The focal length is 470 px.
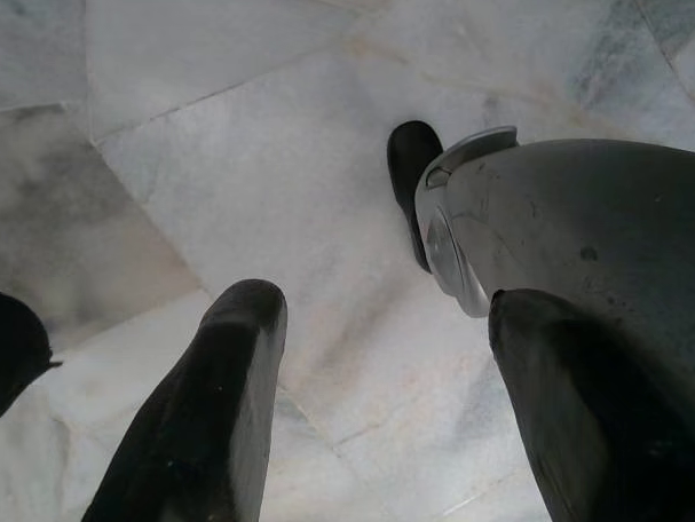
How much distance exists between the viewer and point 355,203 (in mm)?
608

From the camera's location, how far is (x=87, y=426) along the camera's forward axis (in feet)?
2.282

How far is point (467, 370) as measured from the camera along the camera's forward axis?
2.162ft

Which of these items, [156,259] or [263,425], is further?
[156,259]

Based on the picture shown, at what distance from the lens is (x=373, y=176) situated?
1.967ft

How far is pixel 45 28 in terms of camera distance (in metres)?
0.571

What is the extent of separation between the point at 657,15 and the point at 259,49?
0.480 m

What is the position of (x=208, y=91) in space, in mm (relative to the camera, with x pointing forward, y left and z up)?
(580, 175, 214)

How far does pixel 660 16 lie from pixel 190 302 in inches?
27.29

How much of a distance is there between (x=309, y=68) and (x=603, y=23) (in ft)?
1.177

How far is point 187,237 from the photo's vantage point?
0.622 m

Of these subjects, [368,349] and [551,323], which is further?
[368,349]

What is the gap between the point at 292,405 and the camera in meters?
0.677

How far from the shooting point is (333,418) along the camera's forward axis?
26.79 inches

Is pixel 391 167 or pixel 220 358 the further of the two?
pixel 391 167

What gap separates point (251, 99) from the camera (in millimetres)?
581

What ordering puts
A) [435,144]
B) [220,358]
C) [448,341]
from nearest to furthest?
1. [220,358]
2. [435,144]
3. [448,341]

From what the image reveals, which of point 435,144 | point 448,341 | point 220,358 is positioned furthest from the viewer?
point 448,341

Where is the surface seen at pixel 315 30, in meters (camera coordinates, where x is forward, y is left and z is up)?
(0.562, 0.039, 0.282)

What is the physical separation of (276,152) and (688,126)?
20.49 inches

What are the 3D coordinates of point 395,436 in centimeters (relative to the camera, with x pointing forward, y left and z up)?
(68.6, -7.1, -26.1)

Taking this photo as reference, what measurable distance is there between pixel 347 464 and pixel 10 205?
23.60 inches

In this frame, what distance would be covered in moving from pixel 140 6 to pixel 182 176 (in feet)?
0.691
